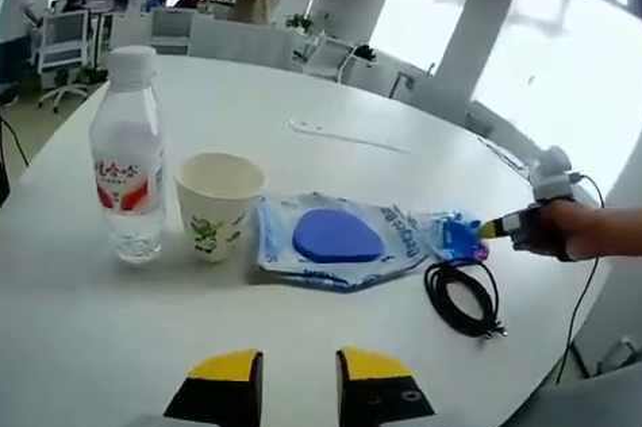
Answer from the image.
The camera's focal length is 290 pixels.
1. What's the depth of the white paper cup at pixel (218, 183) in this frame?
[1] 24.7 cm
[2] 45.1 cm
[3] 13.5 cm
1
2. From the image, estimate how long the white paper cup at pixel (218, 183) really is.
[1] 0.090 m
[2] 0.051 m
1
